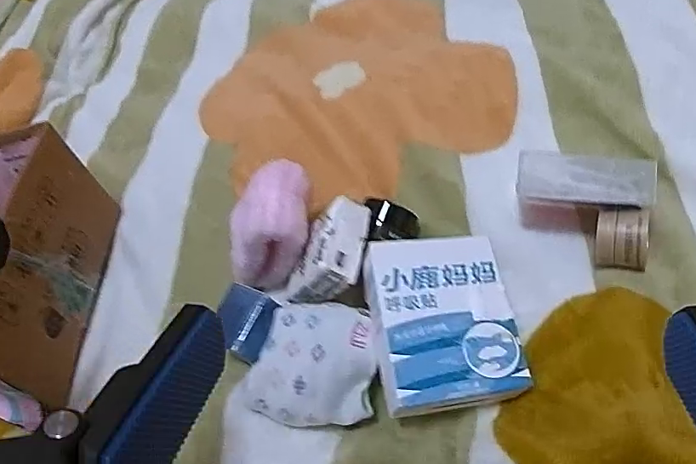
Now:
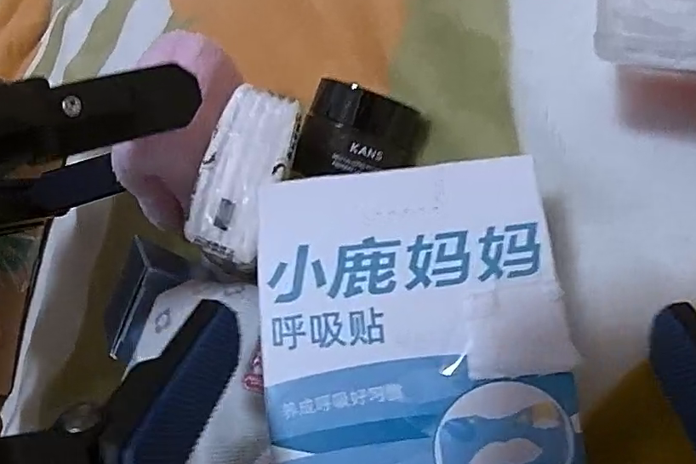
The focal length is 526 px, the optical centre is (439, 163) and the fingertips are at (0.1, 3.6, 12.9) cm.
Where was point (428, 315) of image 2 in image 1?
[454, 296]
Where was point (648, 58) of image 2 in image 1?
[535, 195]
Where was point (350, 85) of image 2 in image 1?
[387, 202]
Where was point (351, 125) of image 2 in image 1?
[388, 222]
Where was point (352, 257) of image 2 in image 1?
[418, 273]
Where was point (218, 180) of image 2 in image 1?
[335, 242]
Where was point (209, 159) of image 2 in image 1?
[329, 231]
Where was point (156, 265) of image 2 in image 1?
[268, 294]
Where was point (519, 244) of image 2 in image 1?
[486, 270]
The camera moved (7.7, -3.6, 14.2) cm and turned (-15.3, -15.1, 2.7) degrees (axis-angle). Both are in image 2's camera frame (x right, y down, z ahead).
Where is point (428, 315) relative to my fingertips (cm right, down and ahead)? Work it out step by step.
In image 1: (454, 296)
Lens distortion: small
With the camera's turn undone = (454, 296) rotated by (15.3, 15.1, -2.7) degrees = (598, 150)
Parallax in x = 598 - 428 = 170 px
Pixels from centre = 598 - 439 = 159 px
Depth = (focal length · move right - pixels from centre · move ahead) / parallax = (526 · 7.7 - 159 · 14.2) / 170 = (4050.2 - 2257.8) / 170 = 1792.4 / 170 = 10.5 cm
Right of the camera = (x - centre x) · depth / focal length = (428 - 439) · 10.5 / 526 = -0.2 cm
Down from the camera = (y - centre y) · depth / focal length = (315 - 163) · 10.5 / 526 = 3.0 cm
From the fingertips = (right, down, depth) - fingertips = (-0.2, 3.0, 10.5) - (0.1, 3.6, 12.9) = (-0.3, -0.6, -2.4) cm
Between the fingers? maybe
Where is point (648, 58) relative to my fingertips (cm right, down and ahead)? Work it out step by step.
In image 1: (535, 195)
Lens distortion: too large to triangulate
Depth ≈ 11.2 cm
Right of the camera ≈ 4.8 cm
Down from the camera ≈ -2.4 cm
From the fingertips = (right, down, depth) - fingertips = (4.8, -2.4, 11.2) - (0.1, 3.6, 12.9) = (4.7, -6.0, -1.7) cm
Between the fingers? no
